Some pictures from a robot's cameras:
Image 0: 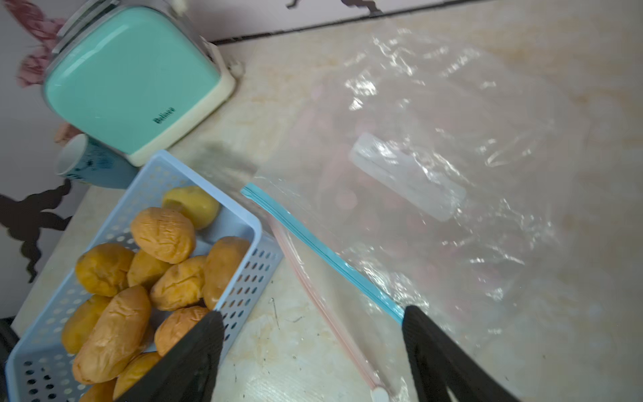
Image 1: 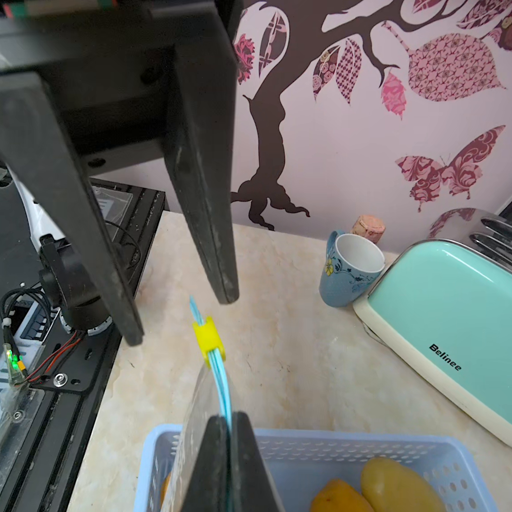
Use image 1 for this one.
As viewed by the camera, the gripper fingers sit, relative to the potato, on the left.
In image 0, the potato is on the left.
